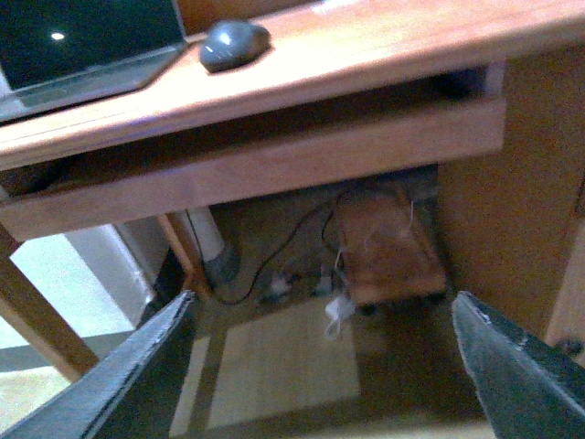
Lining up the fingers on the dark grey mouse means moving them 6.4 cm left and 4.6 cm up.
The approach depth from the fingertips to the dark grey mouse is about 30.4 cm.
